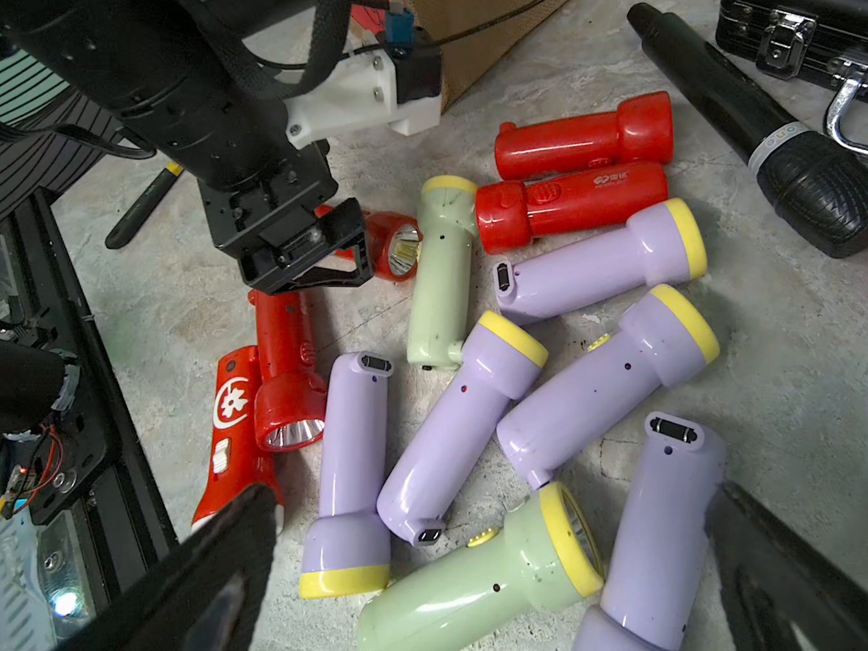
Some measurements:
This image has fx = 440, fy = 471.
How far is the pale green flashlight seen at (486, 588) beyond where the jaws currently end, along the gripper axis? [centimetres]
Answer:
The pale green flashlight seen at (486, 588): 5.7 centimetres.
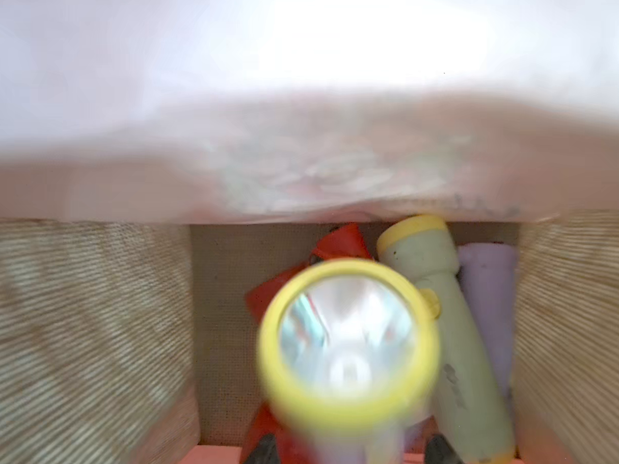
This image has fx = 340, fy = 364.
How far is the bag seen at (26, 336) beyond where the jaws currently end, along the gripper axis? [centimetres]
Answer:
The bag seen at (26, 336): 2.6 centimetres.
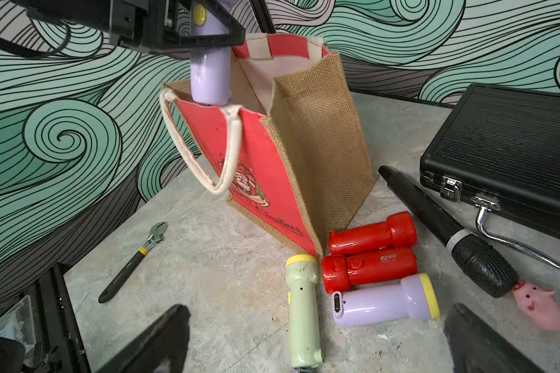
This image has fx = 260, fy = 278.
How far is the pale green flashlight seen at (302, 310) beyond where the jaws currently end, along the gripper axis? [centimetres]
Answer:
The pale green flashlight seen at (302, 310): 16.0 centimetres.
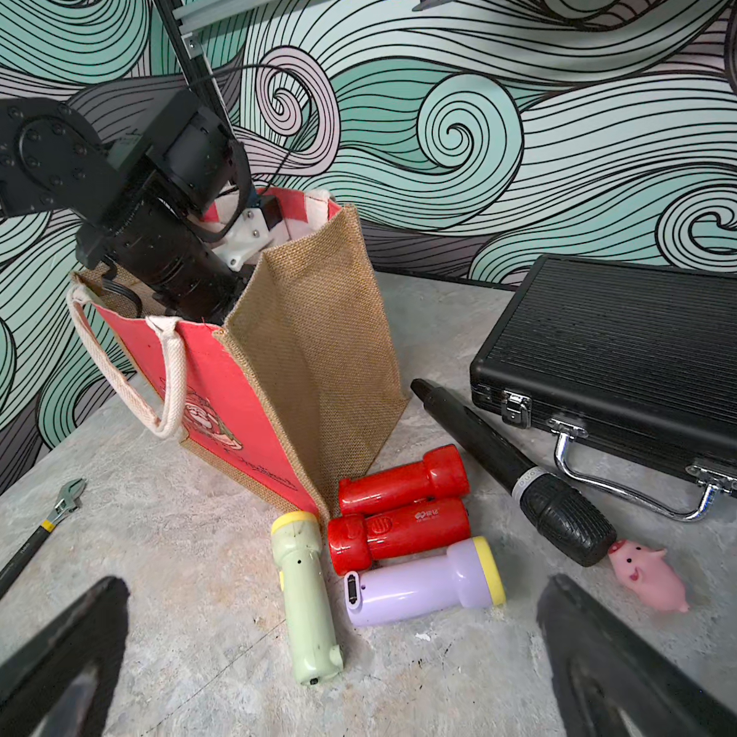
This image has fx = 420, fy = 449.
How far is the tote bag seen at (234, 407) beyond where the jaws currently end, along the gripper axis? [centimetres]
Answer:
The tote bag seen at (234, 407): 22.2 centimetres.
